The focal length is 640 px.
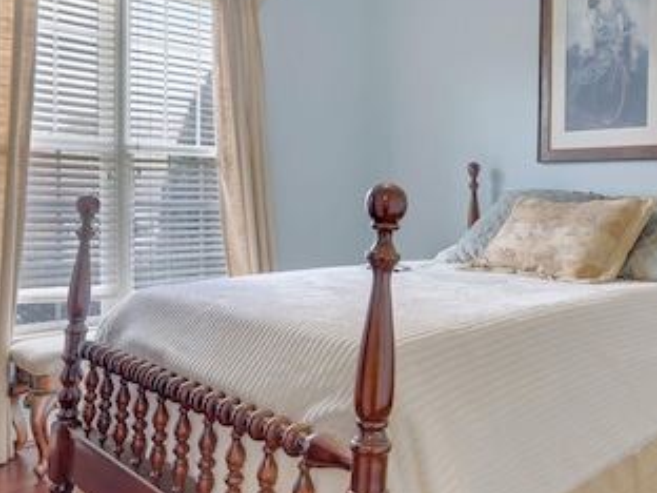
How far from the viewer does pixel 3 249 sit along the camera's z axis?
122 inches

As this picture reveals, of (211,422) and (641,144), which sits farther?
(641,144)

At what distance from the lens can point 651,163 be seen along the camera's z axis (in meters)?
2.79

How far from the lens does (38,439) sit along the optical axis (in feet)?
9.25

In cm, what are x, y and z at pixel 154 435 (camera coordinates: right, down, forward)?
(-43, 49, 184)

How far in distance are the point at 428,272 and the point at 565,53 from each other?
145cm

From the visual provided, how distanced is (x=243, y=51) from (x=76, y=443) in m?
2.30

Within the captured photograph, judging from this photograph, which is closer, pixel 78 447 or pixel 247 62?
pixel 78 447

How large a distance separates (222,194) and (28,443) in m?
1.47

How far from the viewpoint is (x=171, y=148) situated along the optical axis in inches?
143

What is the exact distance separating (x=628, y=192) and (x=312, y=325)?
6.73ft

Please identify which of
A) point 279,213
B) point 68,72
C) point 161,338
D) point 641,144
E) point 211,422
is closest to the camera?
point 211,422

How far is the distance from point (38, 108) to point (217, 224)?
1.04 metres

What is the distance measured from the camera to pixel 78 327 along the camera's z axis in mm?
2250

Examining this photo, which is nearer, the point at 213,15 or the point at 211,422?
the point at 211,422

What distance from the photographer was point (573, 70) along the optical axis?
307 centimetres

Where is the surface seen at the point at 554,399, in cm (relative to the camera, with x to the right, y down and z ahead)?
(55, 37, 152)

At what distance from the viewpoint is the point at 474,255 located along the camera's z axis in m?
2.89

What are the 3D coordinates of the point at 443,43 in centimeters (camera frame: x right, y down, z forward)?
(71, -126, 386)

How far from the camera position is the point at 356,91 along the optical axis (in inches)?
171

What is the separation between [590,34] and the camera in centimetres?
298

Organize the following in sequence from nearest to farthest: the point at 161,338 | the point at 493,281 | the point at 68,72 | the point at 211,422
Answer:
1. the point at 211,422
2. the point at 161,338
3. the point at 493,281
4. the point at 68,72

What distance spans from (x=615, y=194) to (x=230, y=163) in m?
2.08
